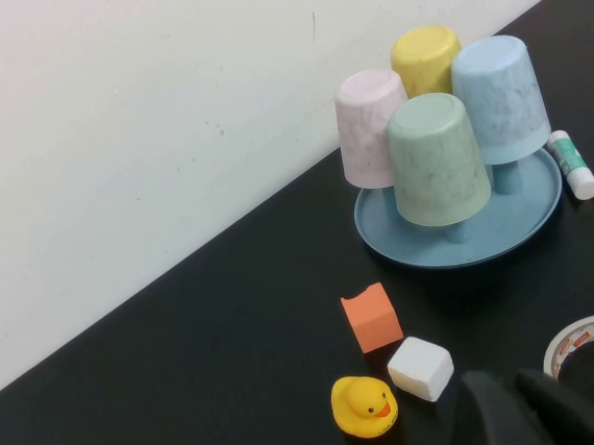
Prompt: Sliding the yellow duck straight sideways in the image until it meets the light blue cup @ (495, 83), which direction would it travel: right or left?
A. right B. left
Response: A

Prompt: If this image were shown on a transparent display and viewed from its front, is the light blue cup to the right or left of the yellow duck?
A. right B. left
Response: A

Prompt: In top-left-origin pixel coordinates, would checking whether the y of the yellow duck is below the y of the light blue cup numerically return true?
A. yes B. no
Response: B

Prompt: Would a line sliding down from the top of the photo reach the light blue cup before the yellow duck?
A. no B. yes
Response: B

